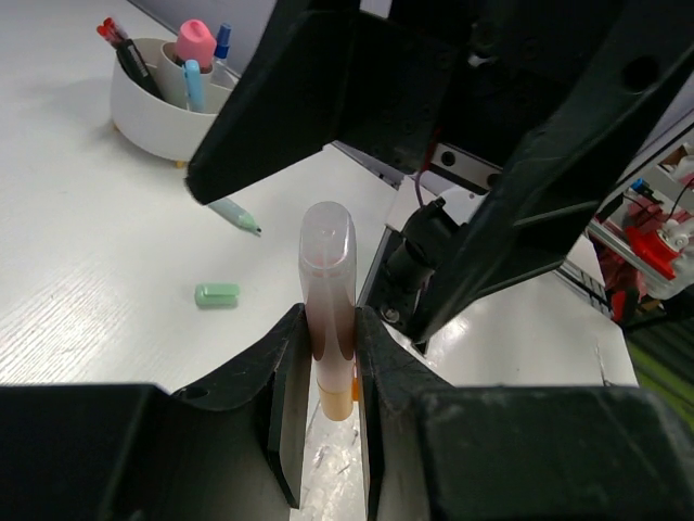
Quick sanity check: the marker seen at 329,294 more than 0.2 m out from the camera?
no
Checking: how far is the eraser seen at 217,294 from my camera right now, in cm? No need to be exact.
46 cm
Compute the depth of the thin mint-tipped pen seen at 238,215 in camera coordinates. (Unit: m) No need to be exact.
0.55 m
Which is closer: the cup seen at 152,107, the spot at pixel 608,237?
the cup seen at 152,107
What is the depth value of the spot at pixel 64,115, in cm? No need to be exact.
51 cm
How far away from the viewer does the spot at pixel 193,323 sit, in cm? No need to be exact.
44 cm
